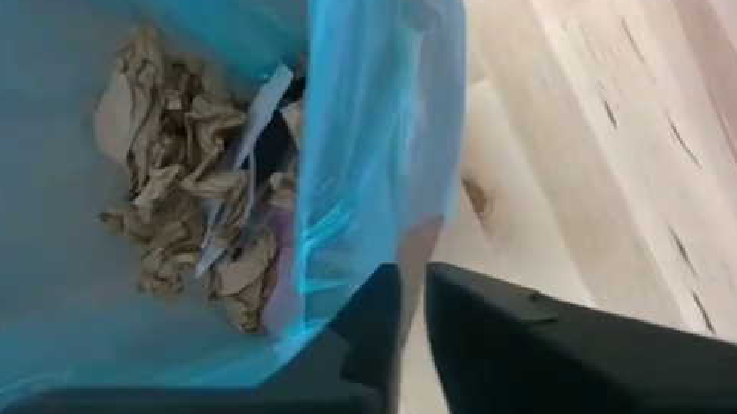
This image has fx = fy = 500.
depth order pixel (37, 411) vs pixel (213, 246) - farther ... Pixel (213, 246).
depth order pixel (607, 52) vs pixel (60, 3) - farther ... Pixel (607, 52).
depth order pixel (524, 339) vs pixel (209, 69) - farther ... Pixel (209, 69).
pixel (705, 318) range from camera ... 29cm.
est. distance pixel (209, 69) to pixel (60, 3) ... 8cm.
